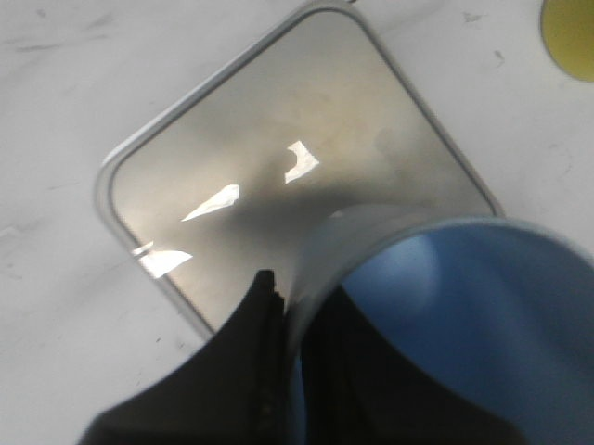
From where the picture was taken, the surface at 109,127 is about 23 cm away.
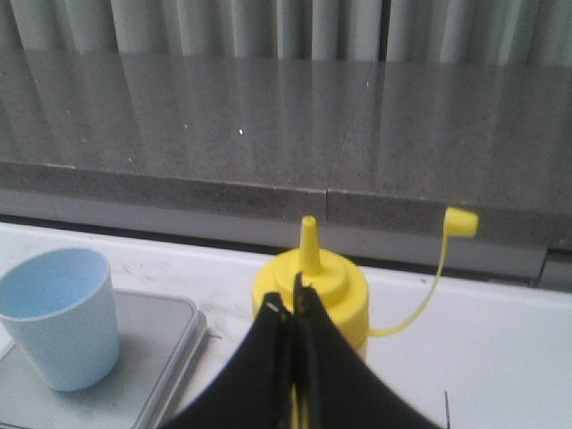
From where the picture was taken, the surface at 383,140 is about 58 cm away.
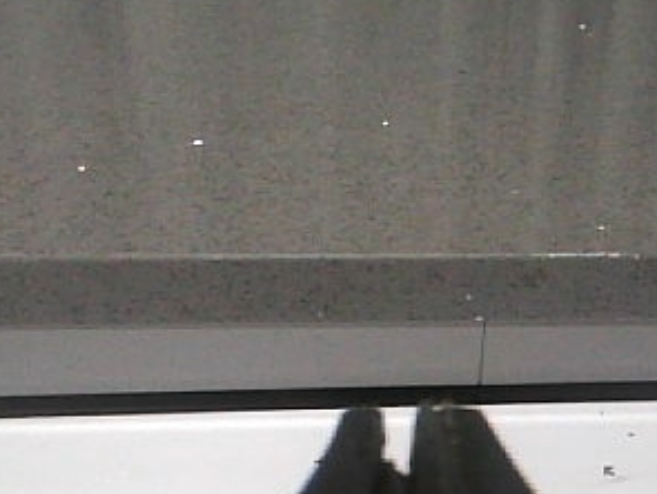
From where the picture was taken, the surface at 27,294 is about 56 cm away.
